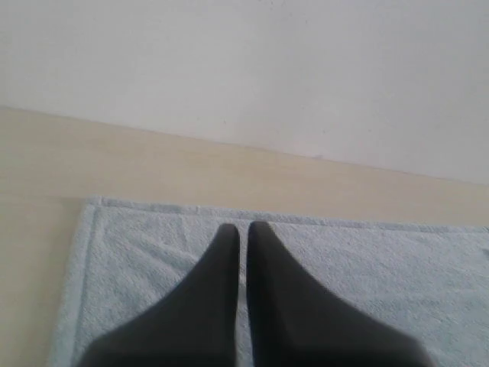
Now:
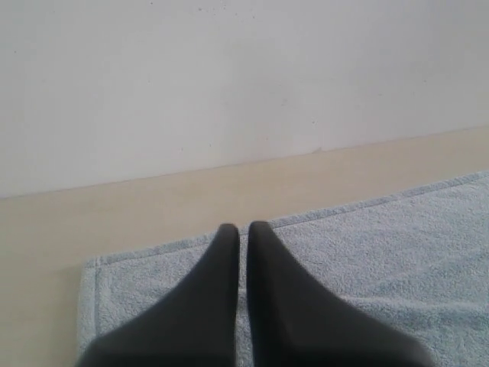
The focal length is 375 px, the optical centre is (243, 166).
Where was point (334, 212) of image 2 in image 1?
[314, 222]
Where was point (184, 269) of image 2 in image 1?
[172, 232]
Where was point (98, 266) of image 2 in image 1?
[99, 205]
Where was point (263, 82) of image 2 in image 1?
[291, 82]
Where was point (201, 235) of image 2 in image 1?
[194, 205]
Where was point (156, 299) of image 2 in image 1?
[142, 252]
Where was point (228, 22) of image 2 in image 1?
[280, 17]
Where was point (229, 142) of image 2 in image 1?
[242, 125]
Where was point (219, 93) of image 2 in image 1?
[248, 78]
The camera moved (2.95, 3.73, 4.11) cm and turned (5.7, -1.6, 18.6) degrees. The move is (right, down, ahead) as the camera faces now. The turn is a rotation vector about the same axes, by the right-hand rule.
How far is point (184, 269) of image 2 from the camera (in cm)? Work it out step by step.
In image 1: (172, 232)
Lens distortion: small
Corrected for the turn = (172, 232) rotated by (-5.7, 1.6, -18.6) degrees = (212, 288)
Shift in x = 212 - 184 = 28 px
Pixels from centre = 212 - 243 = -31 px
Depth = (focal length × move right - pixels from centre × move ahead) / shift = (375 × 2.95 - (-31) × 4.11) / 28 = (1106.25 - (-127.41)) / 28 = 1233.66 / 28 = 44.1 cm
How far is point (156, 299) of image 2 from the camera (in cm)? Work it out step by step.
In image 1: (142, 252)
Lens distortion: small
Corrected for the turn = (142, 252) rotated by (-5.7, 1.6, -18.6) degrees = (189, 318)
Shift in x = 189 - 156 = 33 px
Pixels from centre = 189 - 243 = -54 px
Depth = (focal length × move right - pixels from centre × move ahead) / shift = (375 × 2.95 - (-54) × 4.11) / 33 = (1106.25 - (-221.94)) / 33 = 1328.19 / 33 = 40.2 cm
